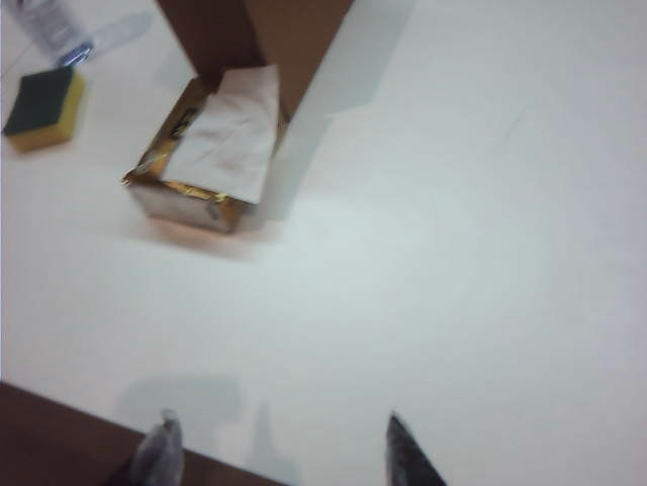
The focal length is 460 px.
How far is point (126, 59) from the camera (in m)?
0.605
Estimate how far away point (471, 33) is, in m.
0.505
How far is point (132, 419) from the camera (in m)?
0.356
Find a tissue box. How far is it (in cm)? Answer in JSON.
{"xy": [208, 157], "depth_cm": 40.6}
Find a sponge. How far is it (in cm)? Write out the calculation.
Location: (43, 105)
Edge pixels: (15, 102), (78, 117)
Size in the image = sqrt((78 - 15)**2 + (117 - 102)**2) = 65 px
Real size ~ 7.8 cm
Depth = focal length * real size / size in the image = 460 * 7.8 / 65 = 55.2 cm
